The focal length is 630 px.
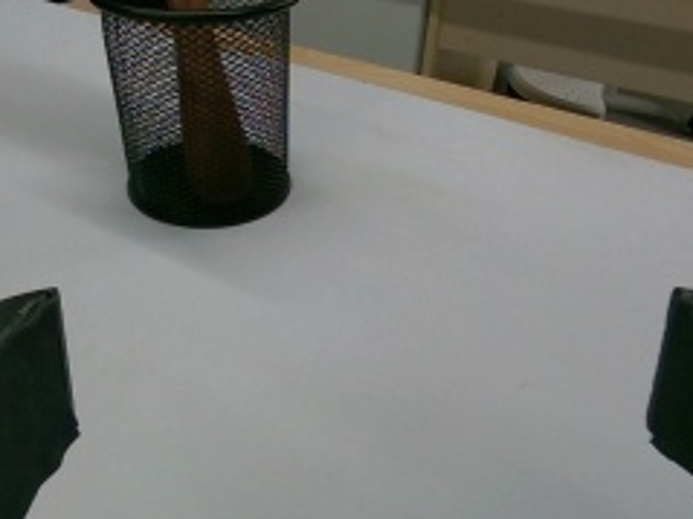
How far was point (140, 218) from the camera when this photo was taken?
294mm

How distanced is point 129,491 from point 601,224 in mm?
250

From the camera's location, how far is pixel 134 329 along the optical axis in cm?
23.3

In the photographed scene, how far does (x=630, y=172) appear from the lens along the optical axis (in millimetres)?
368

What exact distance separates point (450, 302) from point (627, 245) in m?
0.10

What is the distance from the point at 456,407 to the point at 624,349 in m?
0.08

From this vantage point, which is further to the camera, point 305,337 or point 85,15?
point 85,15

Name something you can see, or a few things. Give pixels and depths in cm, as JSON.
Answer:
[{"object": "hairbrush", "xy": [189, 85], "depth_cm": 25.5}]

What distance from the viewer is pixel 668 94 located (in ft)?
4.40

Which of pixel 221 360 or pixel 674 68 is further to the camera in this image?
pixel 674 68

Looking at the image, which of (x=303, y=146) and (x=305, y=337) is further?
(x=303, y=146)

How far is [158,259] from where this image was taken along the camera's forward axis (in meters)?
0.27

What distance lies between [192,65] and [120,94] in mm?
42

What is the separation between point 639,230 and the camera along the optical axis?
31.7cm

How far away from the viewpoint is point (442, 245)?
296 mm

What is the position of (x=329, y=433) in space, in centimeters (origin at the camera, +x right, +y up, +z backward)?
(-0.6, -5.6, -20.2)

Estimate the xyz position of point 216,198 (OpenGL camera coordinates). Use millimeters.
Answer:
(-60, 28, -286)

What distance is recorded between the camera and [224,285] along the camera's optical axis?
0.850 feet
